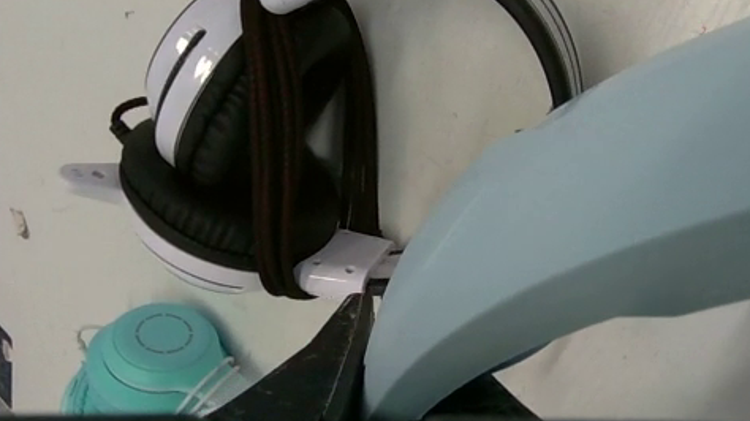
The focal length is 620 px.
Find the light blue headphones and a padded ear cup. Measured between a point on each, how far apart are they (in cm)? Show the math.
Light blue headphones: pixel (155, 361), depth: about 36.7 cm
Padded ear cup: pixel (208, 223), depth: about 25.2 cm
Difference across the image: about 10.6 cm
Depth difference = 36.7 - 25.2 = 11.5 cm
Total distance = sqrt(difference across the image^2 + depth difference^2) = sqrt(10.6^2 + 11.5^2) = 15.6 cm
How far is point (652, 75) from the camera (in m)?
0.071
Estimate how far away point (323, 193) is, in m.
0.294
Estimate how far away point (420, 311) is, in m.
0.082
